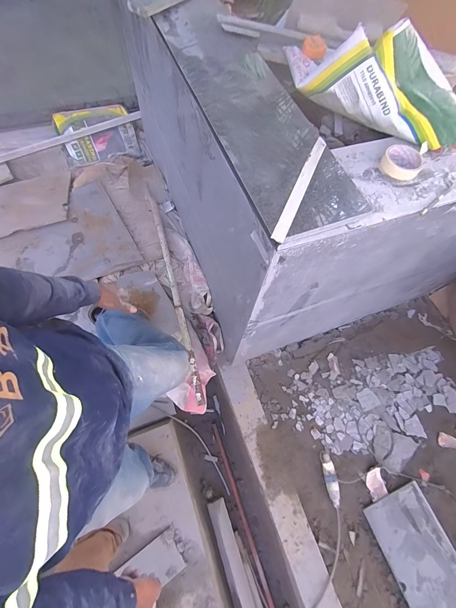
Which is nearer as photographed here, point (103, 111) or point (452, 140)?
point (452, 140)

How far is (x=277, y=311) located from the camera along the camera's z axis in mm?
862

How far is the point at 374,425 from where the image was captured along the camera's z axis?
1.256 m

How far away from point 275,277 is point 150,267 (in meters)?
0.878

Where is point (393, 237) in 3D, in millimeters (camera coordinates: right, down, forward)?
(394, -159, 676)

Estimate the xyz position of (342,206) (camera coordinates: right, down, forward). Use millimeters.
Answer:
(225, -192, 557)

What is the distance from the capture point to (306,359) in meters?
1.395

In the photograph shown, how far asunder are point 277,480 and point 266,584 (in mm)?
429

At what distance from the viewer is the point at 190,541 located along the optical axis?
3.643 ft

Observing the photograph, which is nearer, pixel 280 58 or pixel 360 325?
pixel 280 58

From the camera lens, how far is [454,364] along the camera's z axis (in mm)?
1390

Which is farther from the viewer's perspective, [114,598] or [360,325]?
[360,325]

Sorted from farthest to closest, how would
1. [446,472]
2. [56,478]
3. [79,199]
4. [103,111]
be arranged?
[103,111] → [79,199] → [446,472] → [56,478]

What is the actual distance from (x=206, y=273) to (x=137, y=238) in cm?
38.6

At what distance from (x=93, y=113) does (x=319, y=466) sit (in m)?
2.219

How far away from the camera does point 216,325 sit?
134.2 cm

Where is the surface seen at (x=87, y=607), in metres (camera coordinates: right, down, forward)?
(-0.196, 0.422, 0.395)

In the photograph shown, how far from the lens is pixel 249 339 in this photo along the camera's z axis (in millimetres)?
1053

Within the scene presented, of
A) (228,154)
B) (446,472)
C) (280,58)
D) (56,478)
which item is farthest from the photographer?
(446,472)

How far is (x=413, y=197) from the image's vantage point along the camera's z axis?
0.608 m

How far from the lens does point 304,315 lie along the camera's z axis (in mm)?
1016

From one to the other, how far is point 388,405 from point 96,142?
212.7 centimetres

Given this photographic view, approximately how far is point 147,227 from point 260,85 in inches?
34.17
